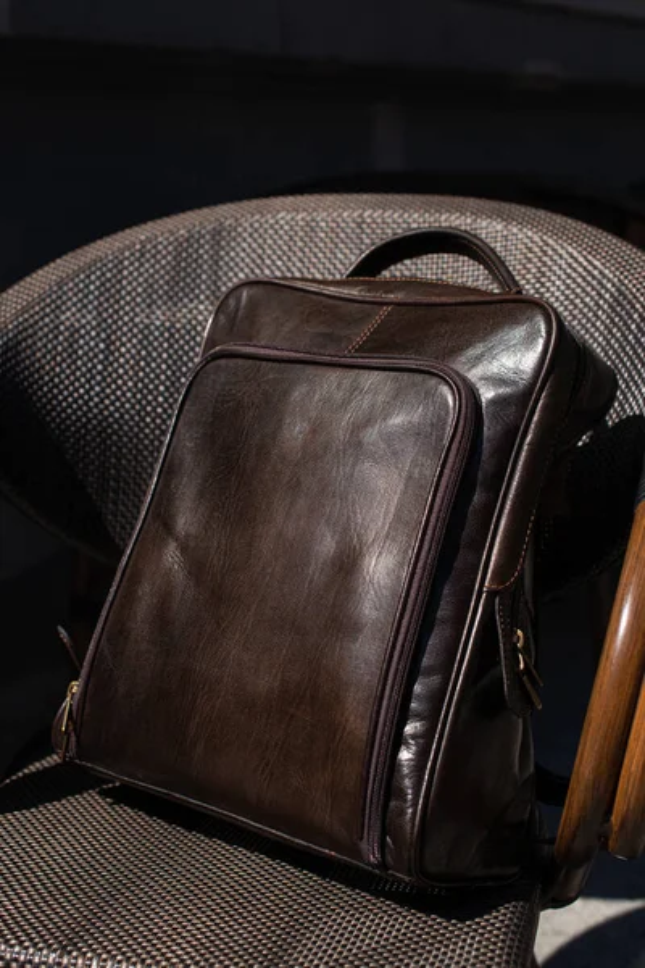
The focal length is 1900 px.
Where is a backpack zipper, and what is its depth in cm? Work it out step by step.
Location: (415, 618)
Endpoints: (371, 860), (468, 386)
Size in pixels = sqrt((468 - 371)^2 + (860 - 386)^2) = 484 px
Physical size: about 31.5 cm
Depth = focal length * physical size / size in pixels = 1900 * 31.5 / 484 = 123.7 cm
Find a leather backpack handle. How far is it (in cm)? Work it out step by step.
Location: (434, 247)
Endpoints: (363, 252), (505, 263)
Size in pixels = sqrt((505 - 363)^2 + (263 - 252)^2) = 142 px
Physical size: about 10.9 cm
Depth = focal length * physical size / size in pixels = 1900 * 10.9 / 142 = 145.8 cm
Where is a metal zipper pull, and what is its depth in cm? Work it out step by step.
Location: (528, 670)
Endpoints: (516, 630), (539, 709)
Size in pixels = sqrt((539 - 516)^2 + (709 - 630)^2) = 82 px
Physical size: about 5.4 cm
Depth = focal length * physical size / size in pixels = 1900 * 5.4 / 82 = 125.1 cm
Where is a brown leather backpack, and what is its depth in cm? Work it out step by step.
Location: (345, 568)
Endpoints: (278, 834), (437, 229)
Size in pixels = sqrt((437 - 278)^2 + (834 - 229)^2) = 626 px
Physical size: about 42.1 cm
Depth = focal length * physical size / size in pixels = 1900 * 42.1 / 626 = 127.8 cm
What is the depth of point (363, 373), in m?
1.313
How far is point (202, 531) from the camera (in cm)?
135.2
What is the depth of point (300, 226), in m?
1.611
